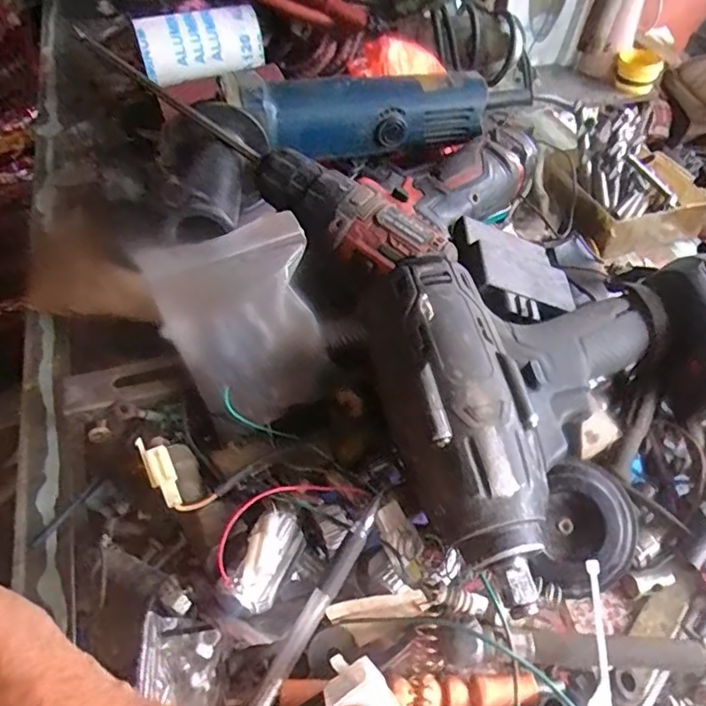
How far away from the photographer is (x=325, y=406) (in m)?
0.330

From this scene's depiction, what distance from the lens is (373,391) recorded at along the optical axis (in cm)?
32.5

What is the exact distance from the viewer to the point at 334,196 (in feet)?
1.227

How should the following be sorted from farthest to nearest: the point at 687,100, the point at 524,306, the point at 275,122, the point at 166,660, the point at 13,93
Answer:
1. the point at 687,100
2. the point at 13,93
3. the point at 275,122
4. the point at 524,306
5. the point at 166,660

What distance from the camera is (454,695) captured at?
26.0cm

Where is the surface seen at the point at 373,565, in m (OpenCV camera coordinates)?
(0.010, 0.104, 0.290)

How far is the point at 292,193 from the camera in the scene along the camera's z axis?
0.379 metres

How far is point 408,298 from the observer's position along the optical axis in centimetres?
30.4

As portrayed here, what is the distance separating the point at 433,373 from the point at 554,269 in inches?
7.09

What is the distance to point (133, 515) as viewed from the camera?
328mm

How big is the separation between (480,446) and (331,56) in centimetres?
55.7

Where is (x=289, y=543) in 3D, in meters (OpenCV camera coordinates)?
(-0.031, 0.094, 0.293)

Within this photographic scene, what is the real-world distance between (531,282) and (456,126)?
0.559 ft

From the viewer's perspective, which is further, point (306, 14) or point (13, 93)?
point (13, 93)

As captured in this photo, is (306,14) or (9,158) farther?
(9,158)

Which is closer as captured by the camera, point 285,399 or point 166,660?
point 166,660

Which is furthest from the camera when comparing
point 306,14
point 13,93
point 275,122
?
point 13,93

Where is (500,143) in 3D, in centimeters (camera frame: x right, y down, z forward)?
(11.4, -16.0, 45.0)

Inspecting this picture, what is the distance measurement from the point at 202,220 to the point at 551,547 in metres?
0.259

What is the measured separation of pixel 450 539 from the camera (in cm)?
26.7

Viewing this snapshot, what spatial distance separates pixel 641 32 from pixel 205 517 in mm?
2203

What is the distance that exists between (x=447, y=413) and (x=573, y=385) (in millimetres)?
84

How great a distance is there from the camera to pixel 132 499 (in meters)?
0.333
